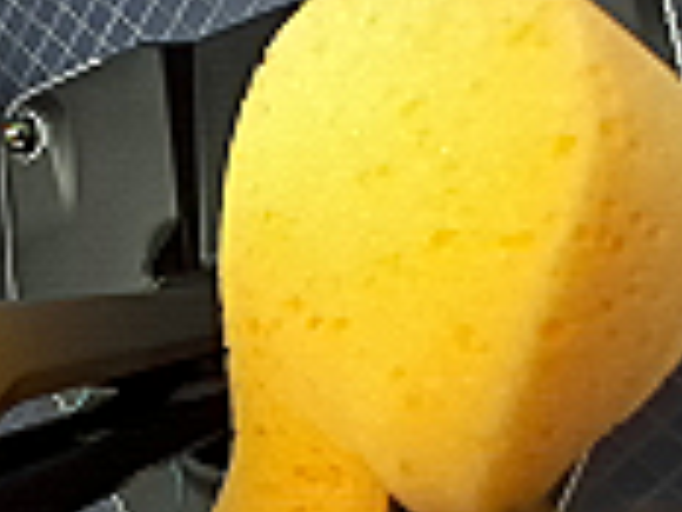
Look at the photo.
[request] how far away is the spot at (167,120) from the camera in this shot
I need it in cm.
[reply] 49.8 cm.
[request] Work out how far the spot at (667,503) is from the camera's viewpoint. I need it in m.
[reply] 0.608 m.
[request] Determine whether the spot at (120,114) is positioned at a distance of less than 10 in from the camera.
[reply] Nope.
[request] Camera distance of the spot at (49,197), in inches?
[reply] 21.5 in.
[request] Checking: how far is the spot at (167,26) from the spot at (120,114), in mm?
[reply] 385 mm.
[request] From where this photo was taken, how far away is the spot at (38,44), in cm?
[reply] 91.9 cm.
